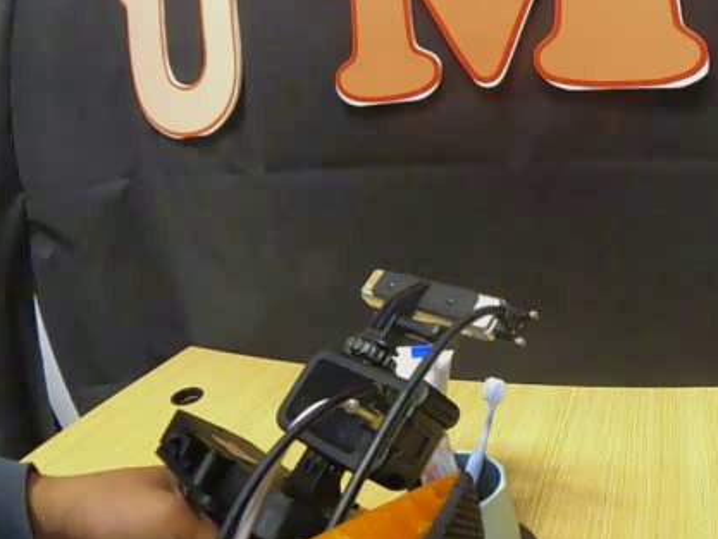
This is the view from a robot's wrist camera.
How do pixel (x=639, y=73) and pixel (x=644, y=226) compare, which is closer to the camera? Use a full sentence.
Between pixel (x=639, y=73) and pixel (x=644, y=226), the one that comes first in depth is pixel (x=639, y=73).

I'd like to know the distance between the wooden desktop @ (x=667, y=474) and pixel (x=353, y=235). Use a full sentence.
The distance separating the wooden desktop @ (x=667, y=474) and pixel (x=353, y=235) is roughly 18.3 in.

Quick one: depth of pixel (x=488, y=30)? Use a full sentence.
From the look of it, pixel (x=488, y=30) is 18.6 in from the camera.

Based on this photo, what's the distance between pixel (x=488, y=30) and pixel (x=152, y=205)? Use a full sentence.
The estimated distance from pixel (x=152, y=205) to pixel (x=488, y=30) is 25.6 in.

